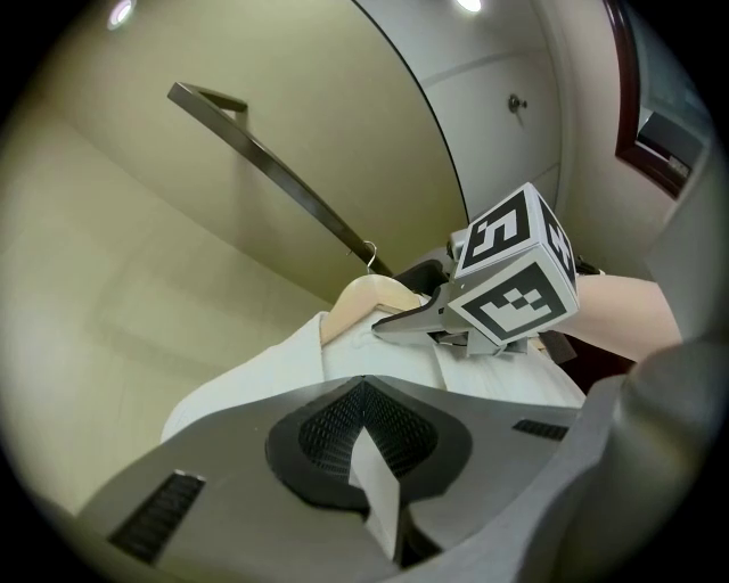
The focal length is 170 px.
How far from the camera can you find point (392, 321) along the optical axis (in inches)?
6.82

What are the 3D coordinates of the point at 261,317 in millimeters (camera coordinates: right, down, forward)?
(-230, 58, 359)

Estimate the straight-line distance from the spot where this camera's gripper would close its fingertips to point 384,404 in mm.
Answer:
28

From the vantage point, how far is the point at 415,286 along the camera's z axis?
213 mm

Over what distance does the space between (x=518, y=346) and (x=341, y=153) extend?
42.9 centimetres

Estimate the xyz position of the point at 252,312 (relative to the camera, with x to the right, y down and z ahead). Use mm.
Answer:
(-244, 46, 344)

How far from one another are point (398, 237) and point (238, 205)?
0.42m

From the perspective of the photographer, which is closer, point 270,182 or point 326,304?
point 270,182

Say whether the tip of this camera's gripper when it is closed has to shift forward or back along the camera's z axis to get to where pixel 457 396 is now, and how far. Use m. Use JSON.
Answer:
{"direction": "back", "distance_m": 0.039}

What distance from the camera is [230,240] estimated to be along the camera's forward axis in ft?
1.21

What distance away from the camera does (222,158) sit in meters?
0.23

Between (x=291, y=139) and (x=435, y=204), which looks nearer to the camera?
(x=291, y=139)

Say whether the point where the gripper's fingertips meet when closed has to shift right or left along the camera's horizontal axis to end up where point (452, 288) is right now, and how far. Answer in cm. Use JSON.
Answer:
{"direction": "right", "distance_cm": 5.0}

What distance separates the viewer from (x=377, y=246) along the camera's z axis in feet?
1.62

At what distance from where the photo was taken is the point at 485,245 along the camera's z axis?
9.3 cm

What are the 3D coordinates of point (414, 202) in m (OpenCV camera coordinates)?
(0.136, -0.236, 0.411)

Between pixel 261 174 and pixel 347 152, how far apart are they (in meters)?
0.18

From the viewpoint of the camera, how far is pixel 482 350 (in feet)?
0.41

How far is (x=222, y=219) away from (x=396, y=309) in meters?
0.44

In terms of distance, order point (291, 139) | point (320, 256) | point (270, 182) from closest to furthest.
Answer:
point (291, 139), point (270, 182), point (320, 256)

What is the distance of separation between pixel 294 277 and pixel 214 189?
1.043ft

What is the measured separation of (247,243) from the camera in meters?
0.39

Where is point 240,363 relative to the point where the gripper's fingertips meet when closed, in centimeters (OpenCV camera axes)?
(-22.9, 7.9, 15.3)

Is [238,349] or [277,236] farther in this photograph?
[277,236]

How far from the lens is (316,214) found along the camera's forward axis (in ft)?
0.63

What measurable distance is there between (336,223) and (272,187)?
232 millimetres

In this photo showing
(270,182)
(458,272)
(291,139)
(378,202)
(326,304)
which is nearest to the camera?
(458,272)
